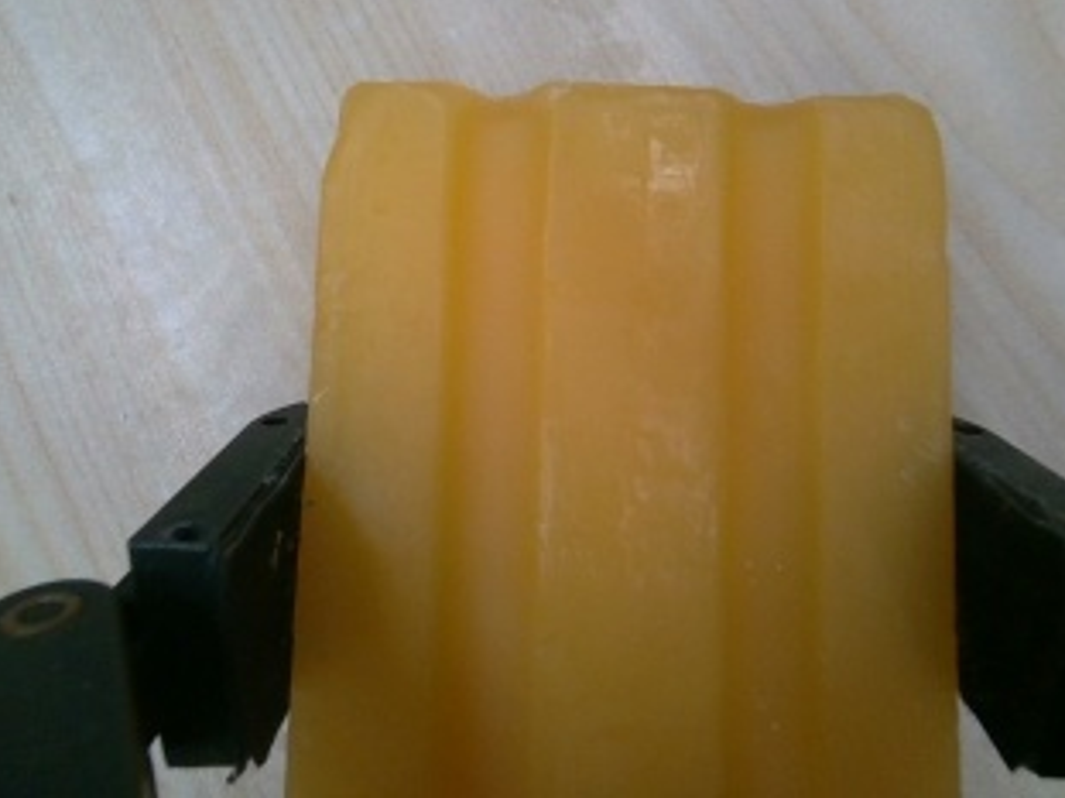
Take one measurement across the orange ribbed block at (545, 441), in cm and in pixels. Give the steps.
True size ≈ 6.8 cm
Edge pixels: (309, 441), (946, 441)
Apparent size = 946 - 309 = 637 px
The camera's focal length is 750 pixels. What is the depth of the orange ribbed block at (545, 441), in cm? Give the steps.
Depth = focal length · true size / apparent size = 750 · 6.8 / 637 = 8.0 cm
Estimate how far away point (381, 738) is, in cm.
7.6
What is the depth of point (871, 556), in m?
0.077
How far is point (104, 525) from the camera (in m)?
0.110
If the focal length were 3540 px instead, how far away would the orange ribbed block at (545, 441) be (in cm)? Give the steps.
Depth = focal length · true size / apparent size = 3540 · 6.8 / 637 = 37.8 cm
